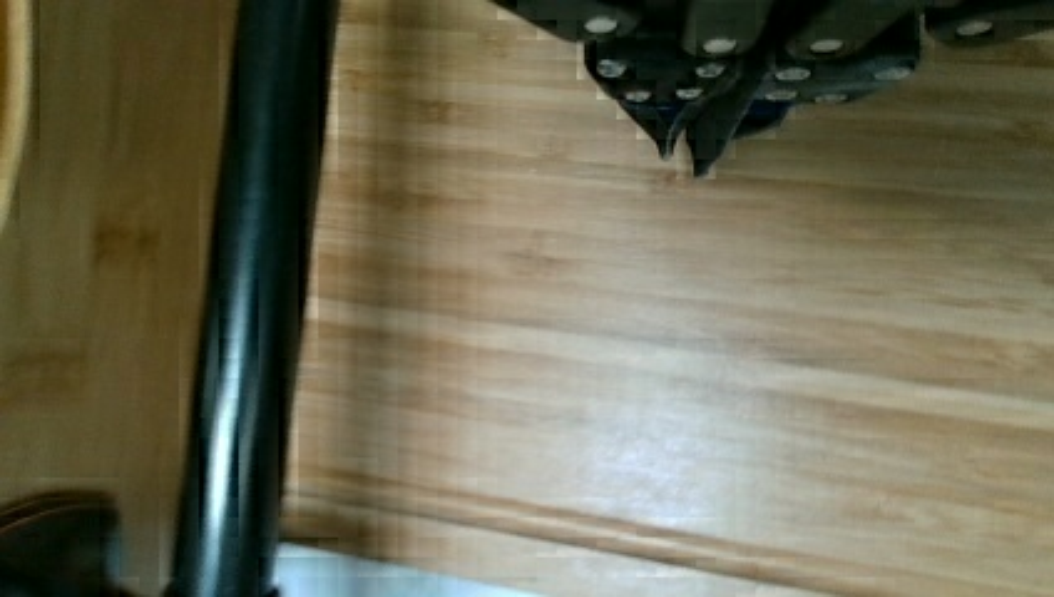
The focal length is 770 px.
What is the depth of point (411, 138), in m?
0.239
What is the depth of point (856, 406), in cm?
20.9
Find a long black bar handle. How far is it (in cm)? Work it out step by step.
Position in the image: (287, 28)
Opposite edges: (207, 293), (300, 303)
Apparent size = sqrt((300 - 207)**2 + (303 - 293)**2) = 94 px
Physical size ~ 2.0 cm
Distance = focal length * physical size / apparent size = 770 * 2.0 / 94 = 16.4 cm
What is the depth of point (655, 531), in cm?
21.7
